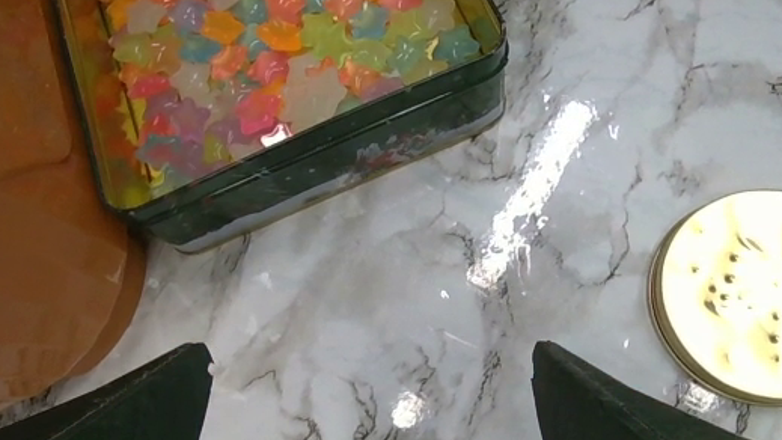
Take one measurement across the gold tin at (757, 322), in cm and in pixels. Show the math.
True size ~ 8.3 cm
Opposite edges: (757, 192), (757, 404)
Apparent size = 404 - 192 = 212 px
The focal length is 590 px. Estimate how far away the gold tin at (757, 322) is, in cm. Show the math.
Distance = focal length * true size / apparent size = 590 * 8.3 / 212 = 23.1 cm
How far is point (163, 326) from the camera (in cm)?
27.1
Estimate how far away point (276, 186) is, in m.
0.244
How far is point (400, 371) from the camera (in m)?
0.249
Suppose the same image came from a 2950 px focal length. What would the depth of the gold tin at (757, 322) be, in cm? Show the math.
Distance = focal length * true size / apparent size = 2950 * 8.3 / 212 = 115.5 cm
